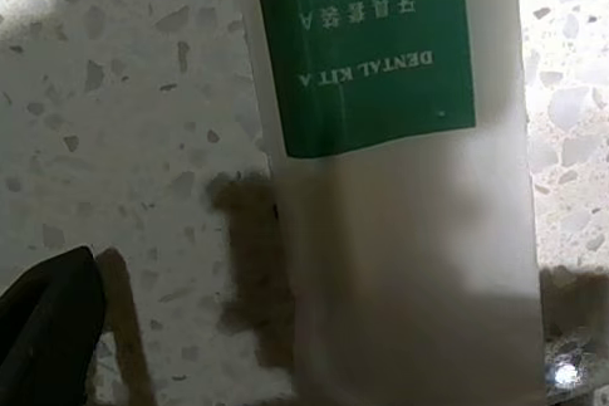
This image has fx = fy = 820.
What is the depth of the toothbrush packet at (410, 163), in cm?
12.5
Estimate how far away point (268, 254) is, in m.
0.134
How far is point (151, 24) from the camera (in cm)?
11.9
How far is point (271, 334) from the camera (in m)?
0.140
